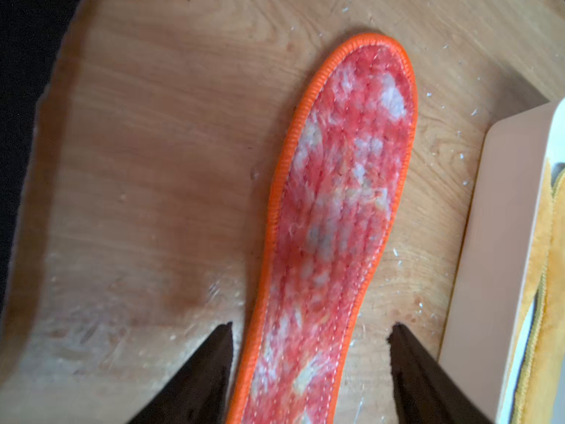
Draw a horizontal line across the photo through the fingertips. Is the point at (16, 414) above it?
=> no
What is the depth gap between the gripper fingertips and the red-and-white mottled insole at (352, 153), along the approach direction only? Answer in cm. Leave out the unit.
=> 6.1
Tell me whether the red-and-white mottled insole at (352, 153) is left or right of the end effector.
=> right
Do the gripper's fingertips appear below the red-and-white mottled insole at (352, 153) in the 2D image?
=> yes
